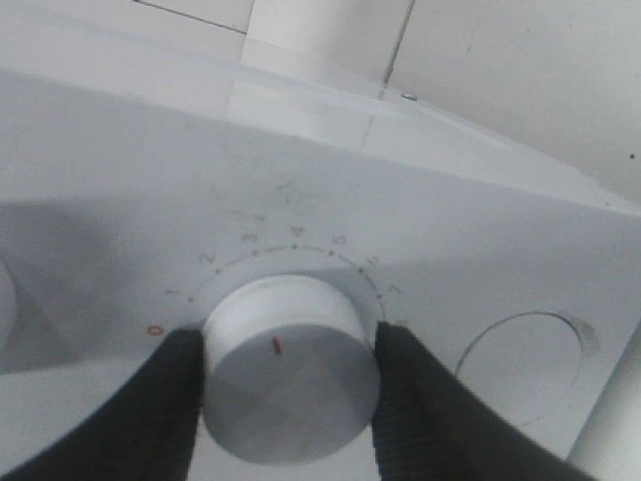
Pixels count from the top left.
For my lab report, what is the width of the white timer knob in centimetres? Digits only. 3.3
the round button or the white timer knob nearer to camera white timer knob
